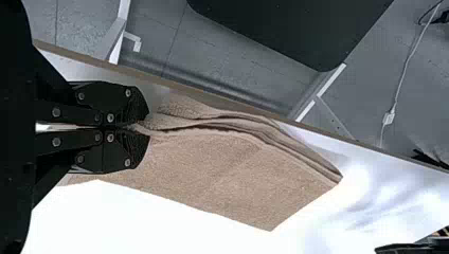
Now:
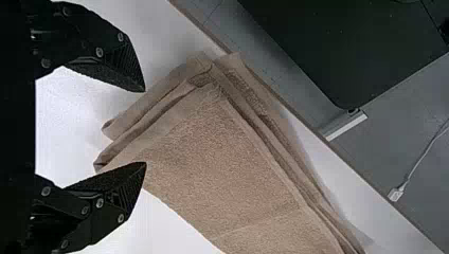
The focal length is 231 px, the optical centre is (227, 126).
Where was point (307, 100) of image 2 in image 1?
[290, 67]
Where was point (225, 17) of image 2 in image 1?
[192, 23]
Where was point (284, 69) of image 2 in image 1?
[261, 49]
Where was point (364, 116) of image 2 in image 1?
[344, 65]
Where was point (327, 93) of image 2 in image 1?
[309, 64]
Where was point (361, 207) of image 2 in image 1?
[370, 164]
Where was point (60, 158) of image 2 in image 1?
[151, 213]
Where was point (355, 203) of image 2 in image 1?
[365, 163]
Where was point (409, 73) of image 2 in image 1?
[371, 24]
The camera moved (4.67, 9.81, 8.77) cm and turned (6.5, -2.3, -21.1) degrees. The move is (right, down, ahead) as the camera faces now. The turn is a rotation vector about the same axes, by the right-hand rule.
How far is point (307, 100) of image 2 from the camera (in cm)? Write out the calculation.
In image 1: (290, 67)
Lens distortion: small
Corrected for the turn = (290, 67) rotated by (-6.5, 2.3, 21.1) degrees = (311, 121)
Parallax in y = 121 - 100 = 21 px
Pixels from centre = 121 - 126 = -5 px
Depth = (focal length · move down - pixels from centre · move ahead) / parallax = (231 · 9.81 - (-5) · 8.77) / 21 = (2266.11 - (-43.85)) / 21 = 2309.96 / 21 = 110.0 cm
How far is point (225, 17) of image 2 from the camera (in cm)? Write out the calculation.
In image 1: (192, 23)
Lens distortion: small
Corrected for the turn = (192, 23) rotated by (-6.5, 2.3, 21.1) degrees = (235, 49)
Parallax in y = 49 - 17 = 32 px
Pixels from centre = 49 - 126 = -77 px
Depth = (focal length · move down - pixels from centre · move ahead) / parallax = (231 · 9.81 - (-77) · 8.77) / 32 = (2266.11 - (-675.29)) / 32 = 2941.4 / 32 = 91.9 cm
